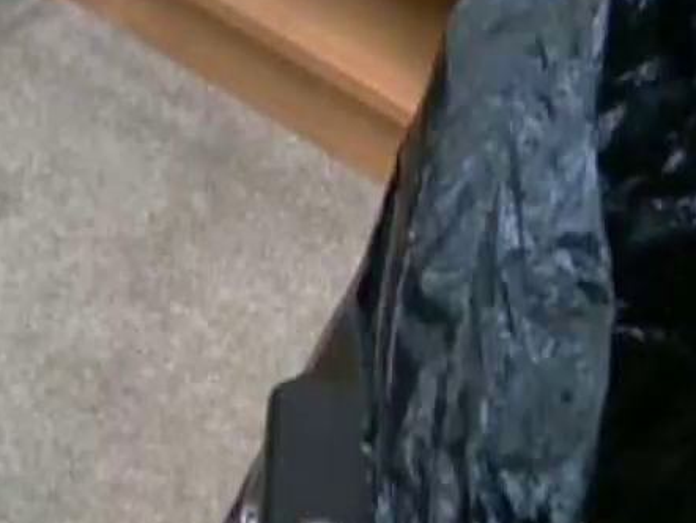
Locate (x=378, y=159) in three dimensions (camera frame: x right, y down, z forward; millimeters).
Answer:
(26, -64, 676)

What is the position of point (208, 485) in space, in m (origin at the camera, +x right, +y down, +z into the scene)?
(-0.085, 0.103, 0.458)

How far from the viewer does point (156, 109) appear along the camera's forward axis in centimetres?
66.0

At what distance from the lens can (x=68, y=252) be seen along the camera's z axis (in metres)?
0.534

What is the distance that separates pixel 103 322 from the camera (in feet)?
1.667

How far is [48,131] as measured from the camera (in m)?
0.603

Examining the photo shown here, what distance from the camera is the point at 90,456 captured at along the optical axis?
1.463 feet

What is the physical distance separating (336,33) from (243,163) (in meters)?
0.118

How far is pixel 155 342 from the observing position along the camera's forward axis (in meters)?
0.510

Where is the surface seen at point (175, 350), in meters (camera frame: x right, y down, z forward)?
(-0.116, 0.045, 0.512)

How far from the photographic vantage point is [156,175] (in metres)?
0.609

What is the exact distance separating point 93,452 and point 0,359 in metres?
0.078

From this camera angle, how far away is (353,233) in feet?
2.089

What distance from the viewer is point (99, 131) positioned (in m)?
0.622
